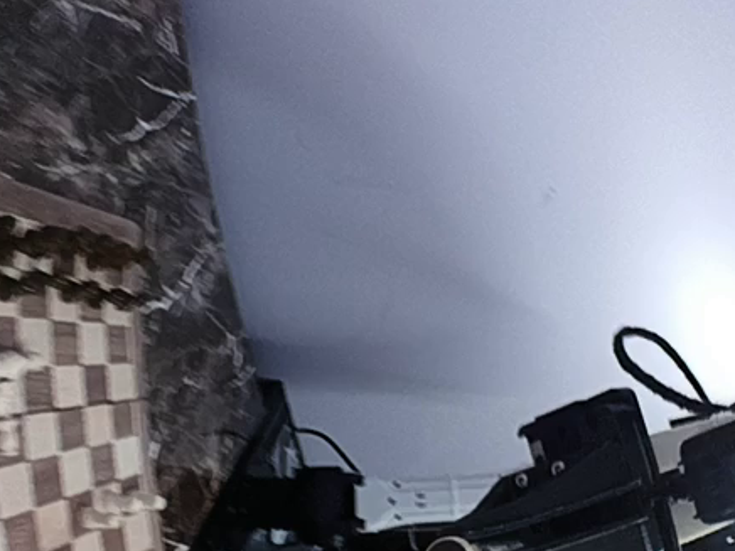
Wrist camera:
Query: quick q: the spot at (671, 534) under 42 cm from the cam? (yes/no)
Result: yes
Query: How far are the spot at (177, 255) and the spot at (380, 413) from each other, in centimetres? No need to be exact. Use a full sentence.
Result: Going straight from the spot at (177, 255) to the spot at (380, 413) covers 40 cm.
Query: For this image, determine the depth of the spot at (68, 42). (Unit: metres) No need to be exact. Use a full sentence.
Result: The spot at (68, 42) is at a depth of 0.39 m.
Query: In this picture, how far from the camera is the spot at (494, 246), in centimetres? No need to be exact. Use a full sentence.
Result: In this image, the depth of the spot at (494, 246) is roughly 71 cm.
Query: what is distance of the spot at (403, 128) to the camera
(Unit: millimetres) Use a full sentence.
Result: In camera coordinates, the spot at (403, 128) has a depth of 678 mm.
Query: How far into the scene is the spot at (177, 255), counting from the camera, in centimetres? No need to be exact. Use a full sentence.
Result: The distance from the camera to the spot at (177, 255) is 56 cm.
